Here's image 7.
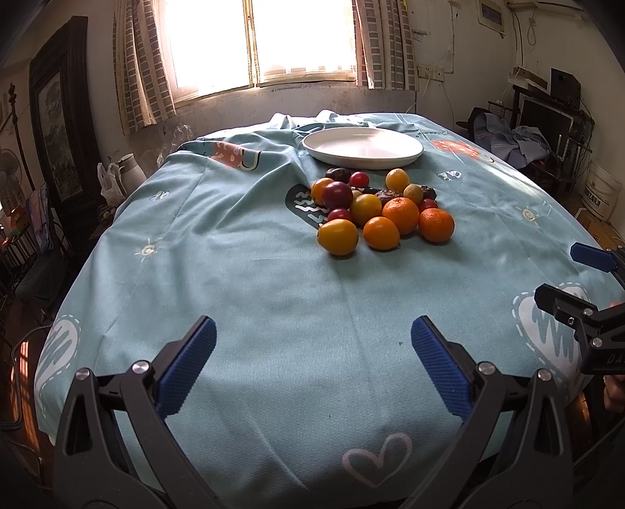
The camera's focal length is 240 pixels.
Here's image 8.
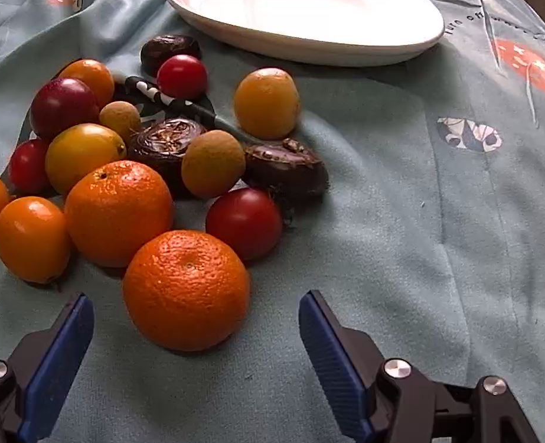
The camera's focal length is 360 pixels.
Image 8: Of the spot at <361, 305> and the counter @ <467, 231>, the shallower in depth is the spot at <361, 305>.
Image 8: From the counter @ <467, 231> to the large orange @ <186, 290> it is 0.141 m.
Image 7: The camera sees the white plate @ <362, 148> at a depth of 0.503 m.
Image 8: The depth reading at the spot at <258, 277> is 0.150 m.
